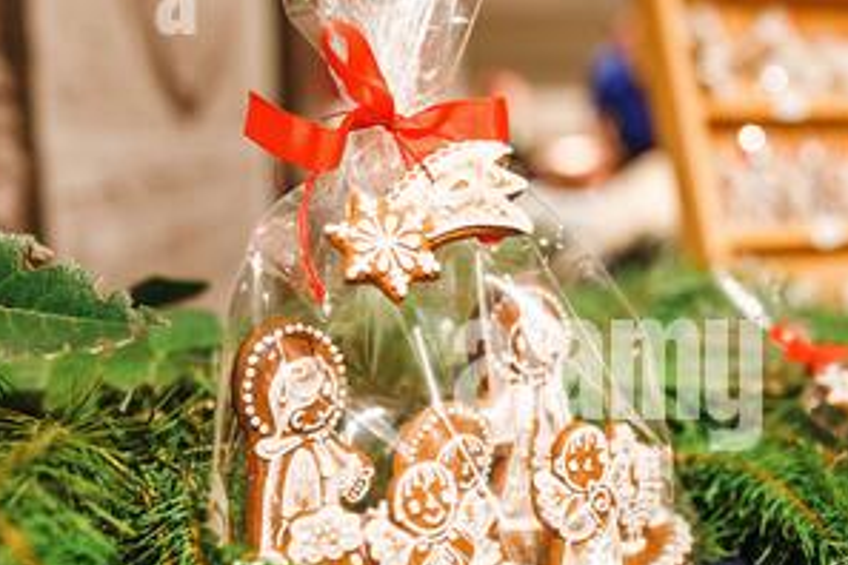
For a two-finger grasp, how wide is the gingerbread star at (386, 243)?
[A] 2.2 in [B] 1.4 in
B
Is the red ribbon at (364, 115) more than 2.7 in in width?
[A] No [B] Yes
B
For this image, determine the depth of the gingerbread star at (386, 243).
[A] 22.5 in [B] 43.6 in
A
